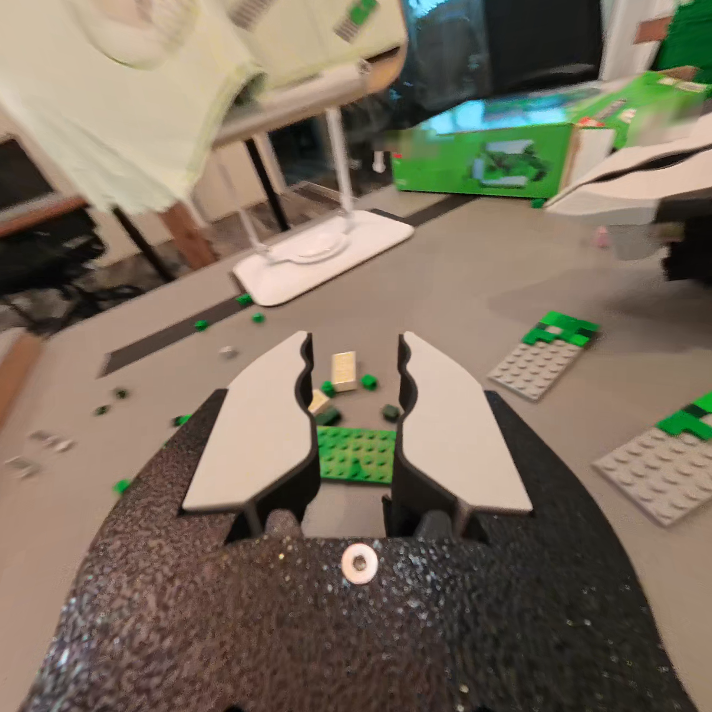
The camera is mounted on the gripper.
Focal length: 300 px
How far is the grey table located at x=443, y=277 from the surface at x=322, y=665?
306 millimeters

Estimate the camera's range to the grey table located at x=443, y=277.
305 millimeters

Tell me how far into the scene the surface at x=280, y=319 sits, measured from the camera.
322 millimeters

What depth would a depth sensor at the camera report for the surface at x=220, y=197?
3248 millimeters

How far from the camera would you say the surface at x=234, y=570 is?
49 millimeters

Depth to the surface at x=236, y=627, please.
43 millimeters

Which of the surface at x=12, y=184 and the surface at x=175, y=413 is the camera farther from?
the surface at x=12, y=184

